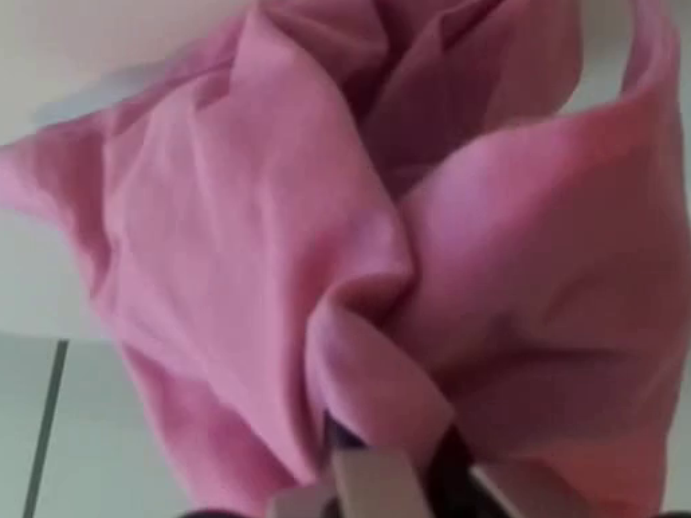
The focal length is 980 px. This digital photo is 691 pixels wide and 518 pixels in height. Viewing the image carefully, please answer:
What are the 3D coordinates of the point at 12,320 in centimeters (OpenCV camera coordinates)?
(-17.7, 3.2, 50.6)

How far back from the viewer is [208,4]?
1.030 feet

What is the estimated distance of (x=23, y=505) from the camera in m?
0.824

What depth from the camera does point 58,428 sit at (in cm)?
84.1

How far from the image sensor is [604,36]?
32.7 cm

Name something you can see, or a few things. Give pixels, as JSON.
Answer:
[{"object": "pink cloth", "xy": [262, 207]}]

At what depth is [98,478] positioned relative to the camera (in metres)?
0.807

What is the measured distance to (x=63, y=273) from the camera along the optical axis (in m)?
0.460

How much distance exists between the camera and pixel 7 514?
82.3 cm

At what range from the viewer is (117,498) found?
79.3cm
